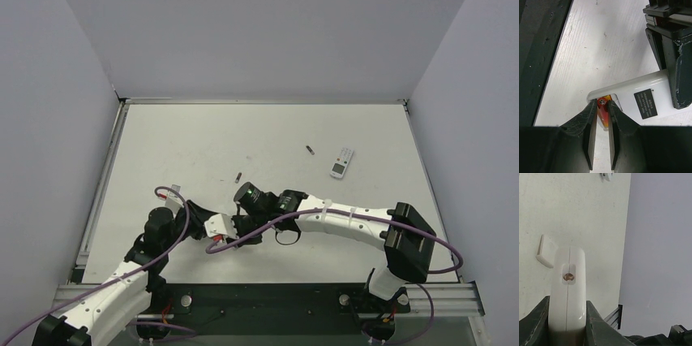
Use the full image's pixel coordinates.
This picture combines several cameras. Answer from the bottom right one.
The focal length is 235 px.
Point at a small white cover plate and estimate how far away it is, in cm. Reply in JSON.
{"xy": [545, 250], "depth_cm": 31.3}
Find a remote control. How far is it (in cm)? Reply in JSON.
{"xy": [567, 280], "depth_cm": 11.7}
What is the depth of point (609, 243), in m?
0.628
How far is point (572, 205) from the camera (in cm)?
38.8
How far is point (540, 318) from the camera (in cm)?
10.9
